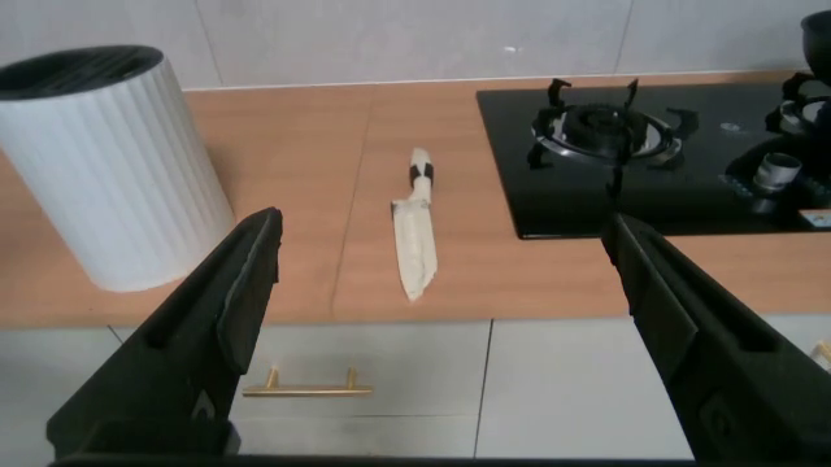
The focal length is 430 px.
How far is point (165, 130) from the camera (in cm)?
37.8
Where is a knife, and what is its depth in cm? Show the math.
Position in the image: (410, 209)
Endpoints: (394, 225), (432, 223)
Apparent size = √((432 - 394)² + (225 - 223)²) = 38 px
True size ≈ 4.2 cm
Distance = focal length · true size / apparent size = 430 · 4.2 / 38 = 47.5 cm
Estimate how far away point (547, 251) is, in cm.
45.3
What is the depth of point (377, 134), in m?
0.69
